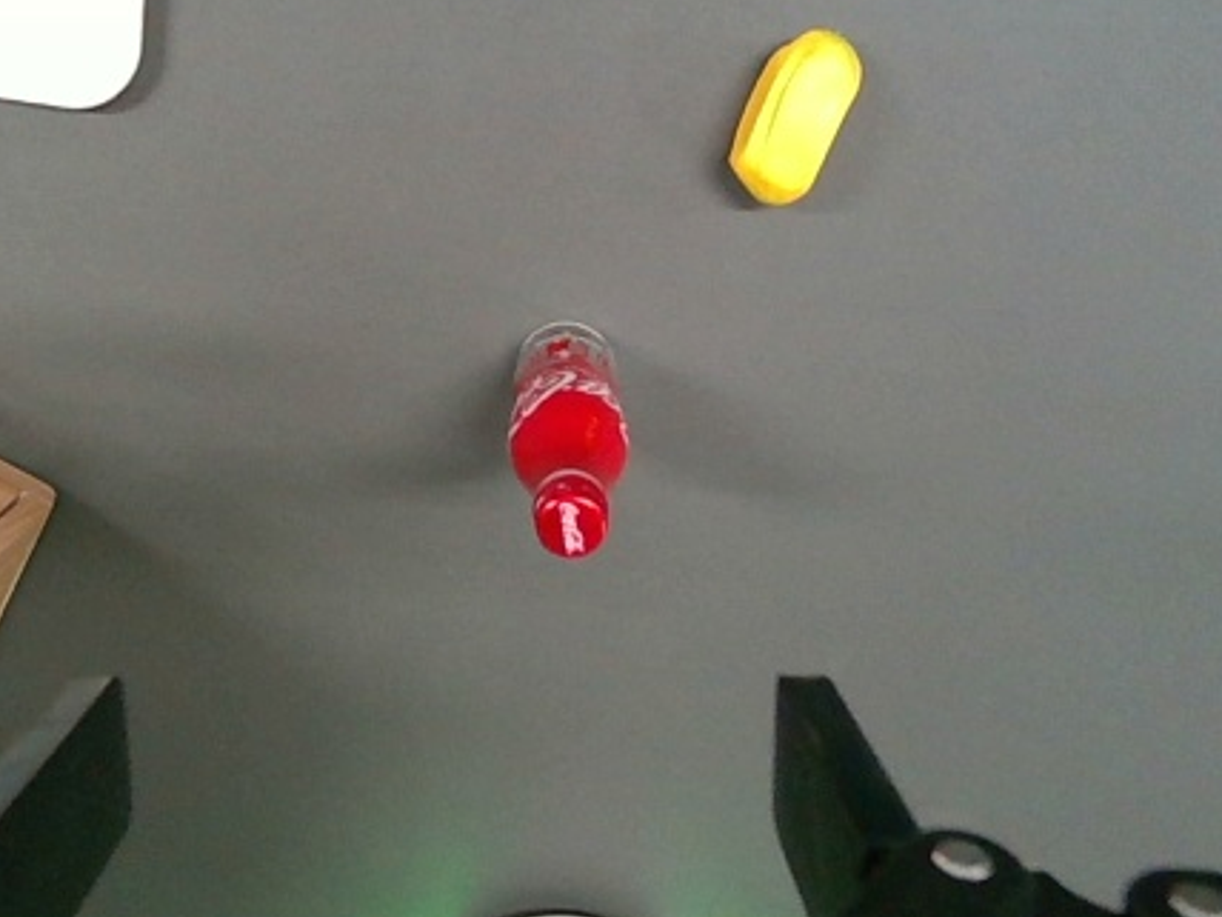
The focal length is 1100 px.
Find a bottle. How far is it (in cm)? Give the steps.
Position in the image: (566, 435)
Edge pixels: (509, 439), (626, 439)
Apparent size = 626 − 509 = 117 px
True size ≈ 4.8 cm
Depth = focal length × true size ÷ apparent size = 1100 × 4.8 ÷ 117 = 45.1 cm
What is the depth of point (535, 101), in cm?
54.5
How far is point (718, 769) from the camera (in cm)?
64.4
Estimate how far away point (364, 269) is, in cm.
56.9
